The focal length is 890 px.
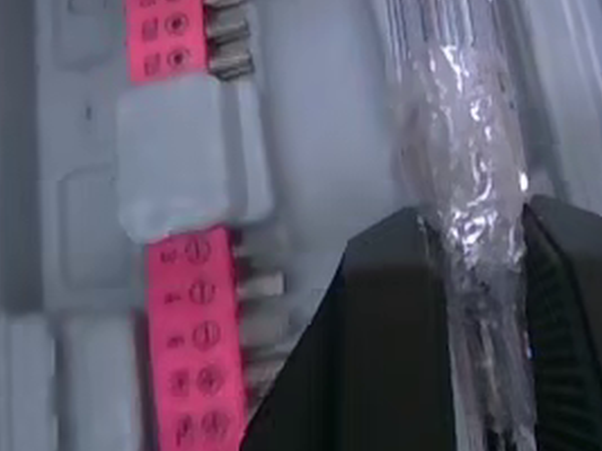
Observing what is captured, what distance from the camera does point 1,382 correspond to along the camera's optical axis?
168 mm

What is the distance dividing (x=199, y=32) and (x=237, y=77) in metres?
0.01

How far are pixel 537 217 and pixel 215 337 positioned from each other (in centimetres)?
8.3

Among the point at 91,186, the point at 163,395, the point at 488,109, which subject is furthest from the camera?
the point at 91,186

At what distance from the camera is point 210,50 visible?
0.585 ft

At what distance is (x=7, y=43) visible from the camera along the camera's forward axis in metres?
0.18

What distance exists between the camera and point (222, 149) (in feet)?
0.55

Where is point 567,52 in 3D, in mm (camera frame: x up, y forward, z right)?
(32, 159, 49)

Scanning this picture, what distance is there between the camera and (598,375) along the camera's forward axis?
0.212 ft

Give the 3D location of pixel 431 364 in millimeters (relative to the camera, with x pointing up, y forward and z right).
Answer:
(-10, 67, 10)

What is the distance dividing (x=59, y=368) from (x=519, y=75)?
100 millimetres

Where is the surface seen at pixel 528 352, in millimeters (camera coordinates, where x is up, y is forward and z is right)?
(-13, 88, 23)

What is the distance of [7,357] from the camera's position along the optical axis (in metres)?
0.17

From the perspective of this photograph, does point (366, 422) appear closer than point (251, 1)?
Yes

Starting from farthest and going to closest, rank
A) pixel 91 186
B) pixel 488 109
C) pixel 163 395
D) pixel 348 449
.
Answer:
pixel 91 186, pixel 163 395, pixel 488 109, pixel 348 449

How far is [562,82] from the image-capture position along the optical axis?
0.517ft

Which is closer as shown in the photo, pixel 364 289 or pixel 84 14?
pixel 364 289

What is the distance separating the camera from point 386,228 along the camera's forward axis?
91mm

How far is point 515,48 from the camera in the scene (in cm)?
16.2

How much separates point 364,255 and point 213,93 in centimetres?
9.3

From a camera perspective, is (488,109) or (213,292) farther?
(213,292)

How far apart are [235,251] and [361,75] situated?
0.137ft

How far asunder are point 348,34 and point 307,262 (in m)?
0.05
